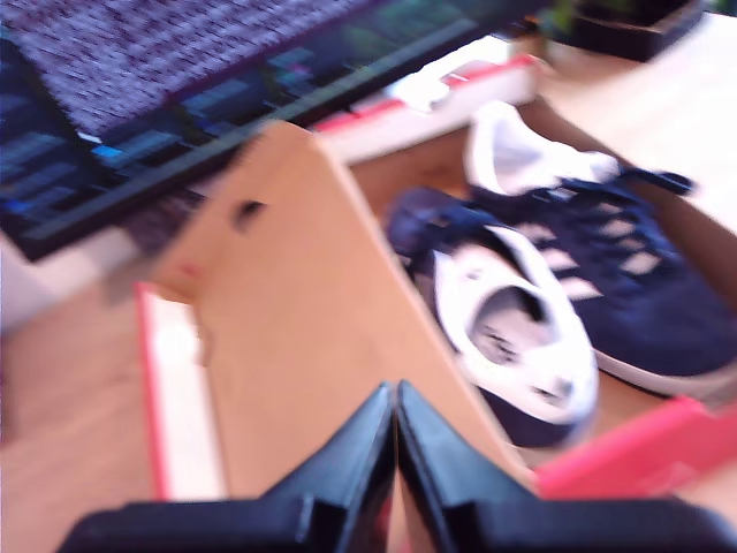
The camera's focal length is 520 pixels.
The real-world distance between the navy-blue suede sneakers at <553, 289> and the spot at <570, 110> is approximately 14 in.
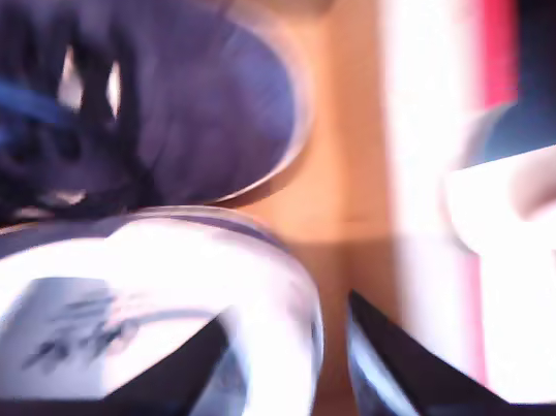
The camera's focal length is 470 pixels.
The real-world distance between the spot at <304, 165> and the spot at <369, 117> is approximately 2 in.
